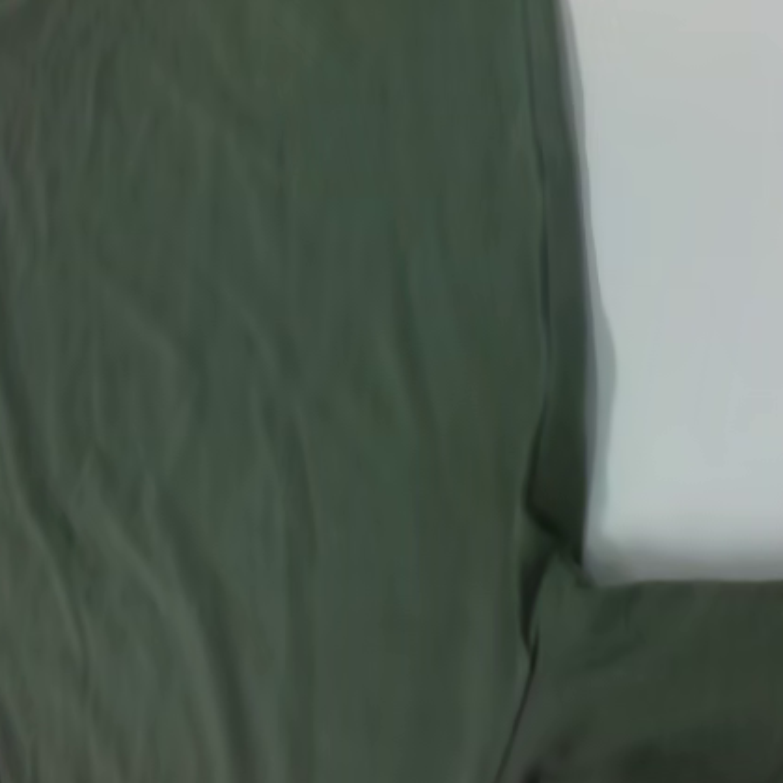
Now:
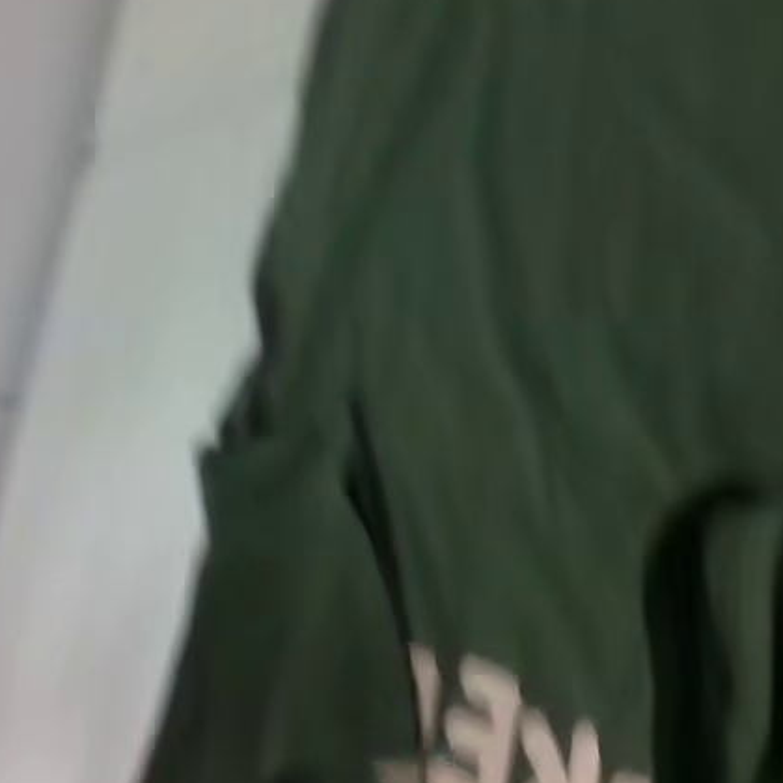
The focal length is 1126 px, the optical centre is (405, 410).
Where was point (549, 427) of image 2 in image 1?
[73, 563]
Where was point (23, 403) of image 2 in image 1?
out of view
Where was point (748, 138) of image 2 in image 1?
[164, 272]
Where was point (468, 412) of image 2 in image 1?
[20, 575]
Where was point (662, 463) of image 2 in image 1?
[147, 559]
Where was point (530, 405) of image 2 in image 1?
[59, 549]
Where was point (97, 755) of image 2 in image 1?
out of view
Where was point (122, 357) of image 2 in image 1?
out of view
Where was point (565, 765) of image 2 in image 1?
out of view
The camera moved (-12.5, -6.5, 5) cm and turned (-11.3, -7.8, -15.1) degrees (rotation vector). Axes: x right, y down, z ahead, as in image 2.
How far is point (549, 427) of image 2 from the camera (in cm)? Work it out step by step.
In image 1: (73, 563)
Lens distortion: small
Corrected for the turn = (73, 563) rotated by (11.3, 7.8, 15.1) degrees = (234, 272)
Parallax in x = 234 - 549 = -315 px
Pixels from centre = 234 - 405 = -171 px
Depth = (focal length · move right - pixels from centre · move ahead) / parallax = (1126 · (-12.5) - (-171) · 5) / (-315) = (-14075 - (-855)) / (-315) = -13220 / (-315) = 42.0 cm
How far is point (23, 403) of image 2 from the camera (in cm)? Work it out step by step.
In image 1: out of view, so can't triangulate
Estimated depth ≈ 88.0 cm
